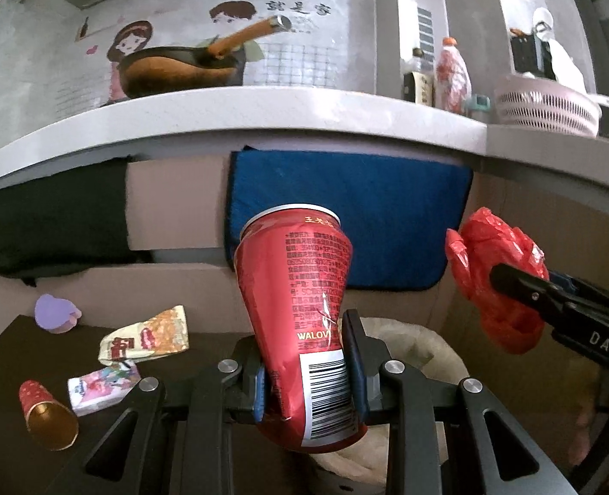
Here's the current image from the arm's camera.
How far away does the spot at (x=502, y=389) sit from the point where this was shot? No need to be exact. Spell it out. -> Twelve inches
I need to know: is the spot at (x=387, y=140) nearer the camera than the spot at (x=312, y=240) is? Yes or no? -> No
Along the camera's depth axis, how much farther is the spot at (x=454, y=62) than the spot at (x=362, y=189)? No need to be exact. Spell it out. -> Four inches
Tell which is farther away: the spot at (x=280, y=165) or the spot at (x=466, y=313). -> The spot at (x=466, y=313)
